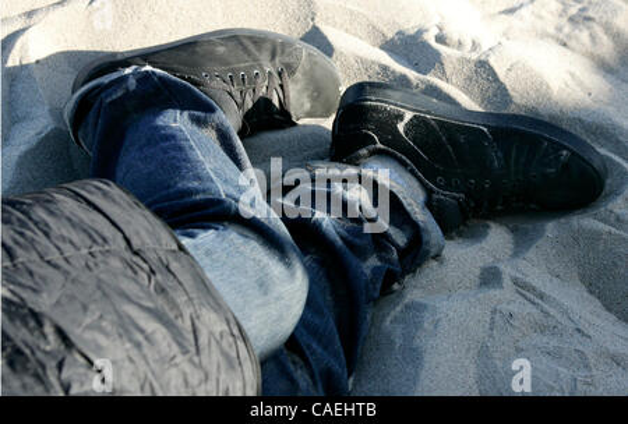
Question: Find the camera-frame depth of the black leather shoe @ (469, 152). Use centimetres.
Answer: From the viewpoint of this photo, the black leather shoe @ (469, 152) is 120 cm away.

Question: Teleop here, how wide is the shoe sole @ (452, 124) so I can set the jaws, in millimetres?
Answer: The shoe sole @ (452, 124) is approximately 97 mm in width.

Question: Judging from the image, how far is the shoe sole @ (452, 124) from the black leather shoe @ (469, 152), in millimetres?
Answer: From the shoe sole @ (452, 124) to the black leather shoe @ (469, 152) it is 38 mm.

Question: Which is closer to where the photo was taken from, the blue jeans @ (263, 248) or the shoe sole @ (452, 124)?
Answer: Checking the blue jeans @ (263, 248) against the shoe sole @ (452, 124), the one with less depth is the blue jeans.

